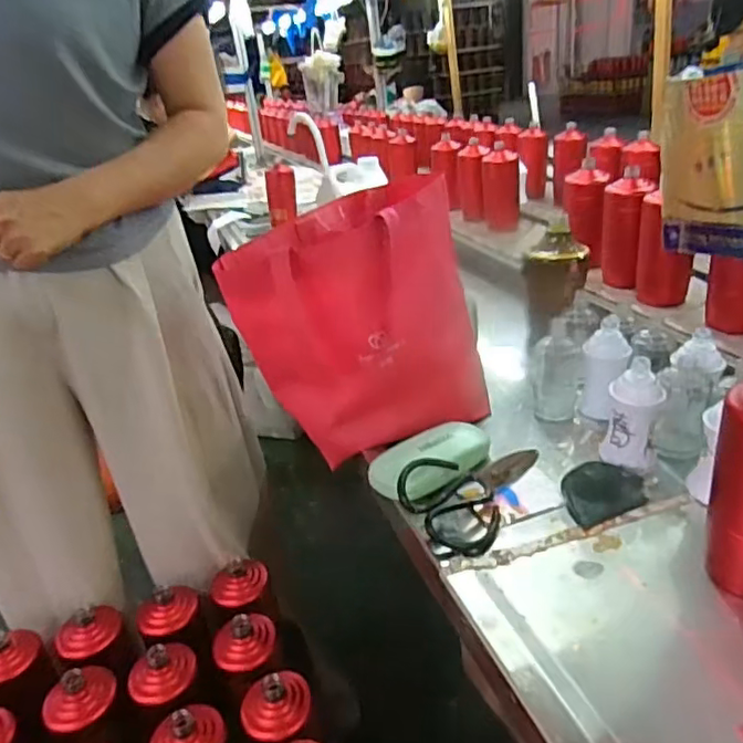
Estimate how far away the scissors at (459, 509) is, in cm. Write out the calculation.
Opposite edges: (403, 468), (531, 468)
Real size across the view ≈ 13.1 cm
Size in the image = 531 - 403 = 128 px
Focal length ≈ 640 px
Distance from the camera = focal length * real size / size in the image = 640 * 13.1 / 128 = 65.5 cm
